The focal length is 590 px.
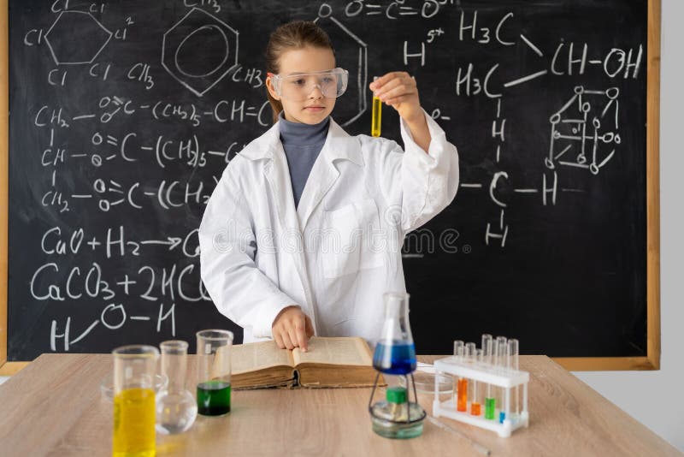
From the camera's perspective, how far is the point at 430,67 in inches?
104

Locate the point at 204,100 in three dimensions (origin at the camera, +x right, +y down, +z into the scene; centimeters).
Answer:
(-61, -57, 262)

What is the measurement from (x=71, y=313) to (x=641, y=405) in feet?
8.67

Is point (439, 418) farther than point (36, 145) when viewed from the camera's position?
No

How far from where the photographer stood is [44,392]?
123 centimetres

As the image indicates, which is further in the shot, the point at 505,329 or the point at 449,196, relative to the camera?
the point at 505,329

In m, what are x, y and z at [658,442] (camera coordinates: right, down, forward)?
(0.53, 0.36, 0.99)

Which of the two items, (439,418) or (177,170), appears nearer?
(439,418)

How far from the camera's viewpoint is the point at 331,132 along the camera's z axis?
1.87 m

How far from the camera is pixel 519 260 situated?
2.64 m

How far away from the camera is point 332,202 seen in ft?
5.90

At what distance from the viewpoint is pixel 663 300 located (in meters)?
2.69

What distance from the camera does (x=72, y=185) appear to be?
2.62 meters

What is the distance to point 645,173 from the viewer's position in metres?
2.64

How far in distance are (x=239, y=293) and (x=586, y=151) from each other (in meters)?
1.81

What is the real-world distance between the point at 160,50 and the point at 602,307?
7.48ft

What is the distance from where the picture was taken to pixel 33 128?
8.56 feet

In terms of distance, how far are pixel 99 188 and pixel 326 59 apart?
4.55ft

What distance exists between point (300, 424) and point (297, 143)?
102 cm

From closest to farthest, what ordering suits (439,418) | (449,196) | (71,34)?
(439,418), (449,196), (71,34)

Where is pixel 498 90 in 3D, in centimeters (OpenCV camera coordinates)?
(70, -62, 263)

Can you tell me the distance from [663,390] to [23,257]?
298 cm

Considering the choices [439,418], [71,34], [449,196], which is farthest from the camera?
[71,34]
